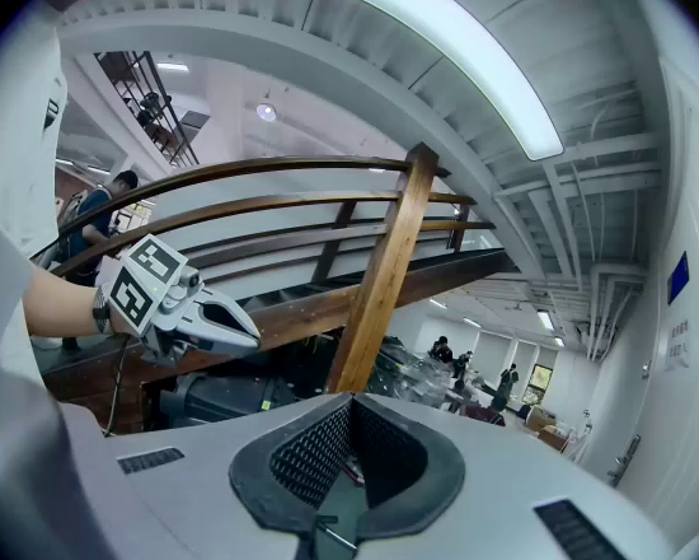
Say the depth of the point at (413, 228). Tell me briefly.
From the lens, the point at (413, 228) is about 98 centimetres away.
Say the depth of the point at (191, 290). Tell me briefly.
From the lens, the point at (191, 290) is about 21 centimetres away.
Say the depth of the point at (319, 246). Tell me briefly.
From the lens, the point at (319, 246) is about 230 centimetres away.
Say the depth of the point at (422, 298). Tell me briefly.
From the lens, the point at (422, 298) is about 121 centimetres away.
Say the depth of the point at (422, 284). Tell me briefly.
From the lens, the point at (422, 284) is about 121 centimetres away.
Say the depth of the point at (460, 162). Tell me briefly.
From the lens, the point at (460, 162) is about 104 centimetres away.
